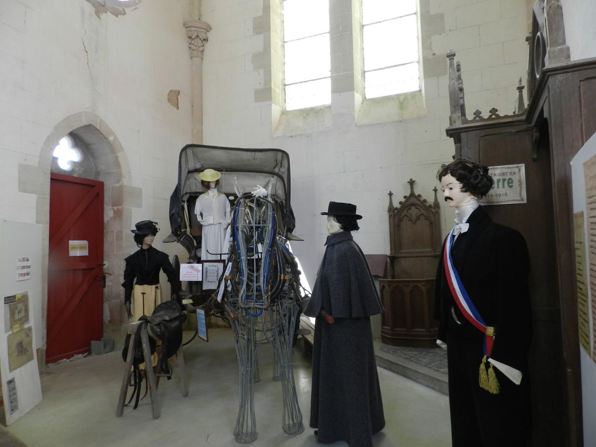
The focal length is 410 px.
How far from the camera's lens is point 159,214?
243 inches

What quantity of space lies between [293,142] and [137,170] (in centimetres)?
238

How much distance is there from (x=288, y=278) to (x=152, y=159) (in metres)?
4.06

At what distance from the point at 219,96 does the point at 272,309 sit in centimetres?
524

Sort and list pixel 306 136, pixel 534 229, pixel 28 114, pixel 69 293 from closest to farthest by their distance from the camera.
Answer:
1. pixel 534 229
2. pixel 28 114
3. pixel 69 293
4. pixel 306 136

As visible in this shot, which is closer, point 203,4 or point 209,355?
point 209,355

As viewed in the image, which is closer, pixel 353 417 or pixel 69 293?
pixel 353 417

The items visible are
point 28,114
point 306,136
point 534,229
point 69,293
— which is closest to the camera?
point 534,229

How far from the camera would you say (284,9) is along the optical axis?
7.12 meters

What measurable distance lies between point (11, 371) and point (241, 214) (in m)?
2.19

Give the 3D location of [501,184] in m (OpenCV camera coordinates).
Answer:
(1.12, -0.22, 2.27)

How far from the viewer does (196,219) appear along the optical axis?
500 cm

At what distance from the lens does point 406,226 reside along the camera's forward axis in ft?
18.4

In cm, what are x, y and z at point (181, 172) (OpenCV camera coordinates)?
(-135, -59, 477)

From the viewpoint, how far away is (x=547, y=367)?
2.12m

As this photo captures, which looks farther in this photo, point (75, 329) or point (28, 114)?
point (75, 329)

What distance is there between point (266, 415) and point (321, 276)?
1346mm

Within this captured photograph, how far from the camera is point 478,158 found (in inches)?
91.7

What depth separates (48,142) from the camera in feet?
14.8

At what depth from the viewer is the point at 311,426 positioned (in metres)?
2.69

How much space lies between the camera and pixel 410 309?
16.2ft

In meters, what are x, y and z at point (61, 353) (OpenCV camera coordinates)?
(-2.84, 1.56, 4.93)

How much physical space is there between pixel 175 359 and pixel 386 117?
436cm
